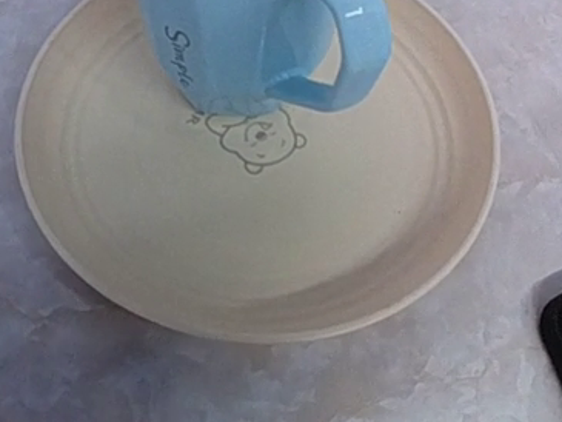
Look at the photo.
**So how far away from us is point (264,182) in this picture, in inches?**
It's 8.7 inches away.

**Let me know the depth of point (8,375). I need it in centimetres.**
Maybe 18.2 centimetres.

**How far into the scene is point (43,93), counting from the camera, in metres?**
The depth is 0.214 metres.

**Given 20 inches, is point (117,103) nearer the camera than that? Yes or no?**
Yes

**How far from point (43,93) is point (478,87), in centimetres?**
Somewhere around 18.7 centimetres.

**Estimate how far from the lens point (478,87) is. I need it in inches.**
Estimated at 8.9 inches.

